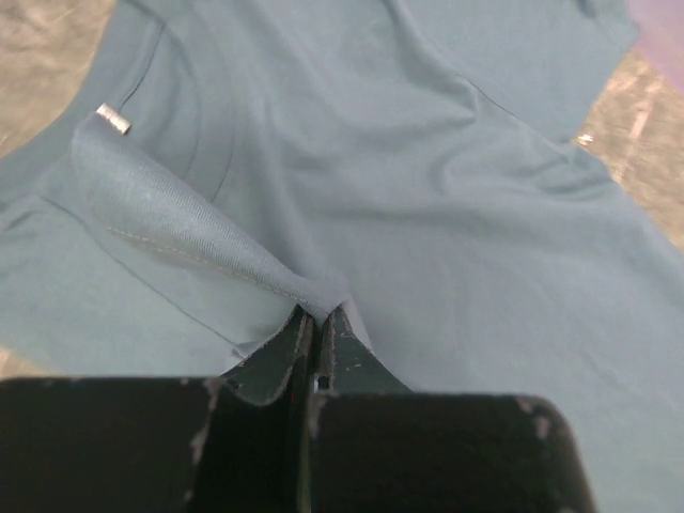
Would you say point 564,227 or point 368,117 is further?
point 564,227

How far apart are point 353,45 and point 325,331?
0.818 feet

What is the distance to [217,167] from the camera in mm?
278

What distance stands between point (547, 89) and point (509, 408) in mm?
369

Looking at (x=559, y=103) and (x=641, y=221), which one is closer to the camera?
(x=559, y=103)

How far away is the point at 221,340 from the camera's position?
0.285 m

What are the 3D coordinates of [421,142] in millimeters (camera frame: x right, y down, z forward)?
(60, -87, 311)

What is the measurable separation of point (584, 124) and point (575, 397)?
232 mm

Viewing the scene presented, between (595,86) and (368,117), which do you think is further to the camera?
(595,86)

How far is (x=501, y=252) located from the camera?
1.093ft

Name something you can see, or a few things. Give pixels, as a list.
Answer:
- small label (110, 120)

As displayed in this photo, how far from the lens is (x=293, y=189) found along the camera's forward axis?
29.1 cm

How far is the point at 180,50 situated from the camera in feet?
0.880

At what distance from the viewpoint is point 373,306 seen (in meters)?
0.310

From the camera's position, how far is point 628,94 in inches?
13.88

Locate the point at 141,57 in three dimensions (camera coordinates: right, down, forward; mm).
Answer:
(-126, -128, 263)

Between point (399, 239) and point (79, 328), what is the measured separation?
0.224 meters

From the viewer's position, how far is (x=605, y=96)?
34.7 centimetres
